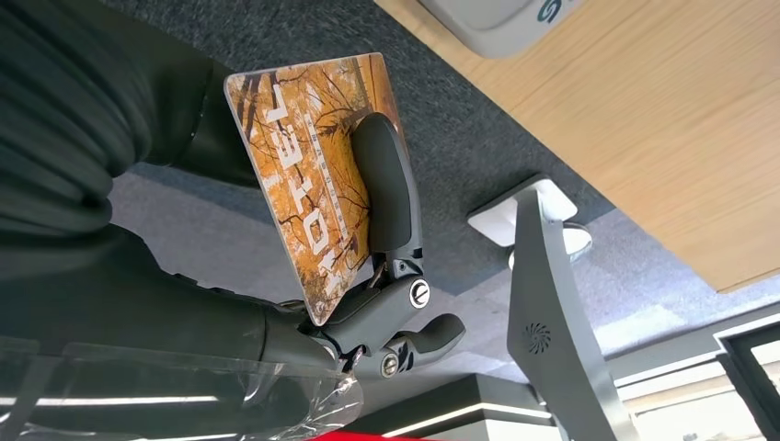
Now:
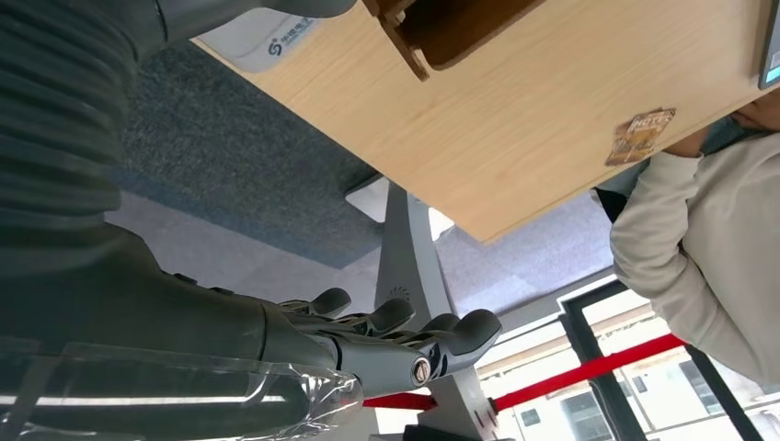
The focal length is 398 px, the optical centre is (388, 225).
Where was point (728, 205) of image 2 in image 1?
out of view
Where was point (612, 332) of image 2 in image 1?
out of view
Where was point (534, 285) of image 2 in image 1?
[684, 316]
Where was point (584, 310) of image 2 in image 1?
[754, 349]
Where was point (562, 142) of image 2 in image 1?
out of view
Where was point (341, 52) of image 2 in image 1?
[622, 16]
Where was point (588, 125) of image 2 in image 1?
out of view
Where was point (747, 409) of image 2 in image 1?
out of view
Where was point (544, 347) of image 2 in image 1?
[692, 388]
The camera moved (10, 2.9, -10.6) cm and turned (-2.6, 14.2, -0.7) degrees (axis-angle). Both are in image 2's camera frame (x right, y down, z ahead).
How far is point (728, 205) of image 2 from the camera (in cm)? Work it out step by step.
Same point in image 1: out of view, so can't triangulate
Estimated depth ≈ 74.9 cm
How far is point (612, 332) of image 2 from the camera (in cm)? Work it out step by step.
Same point in image 1: out of view, so can't triangulate
Estimated depth ≈ 361.2 cm
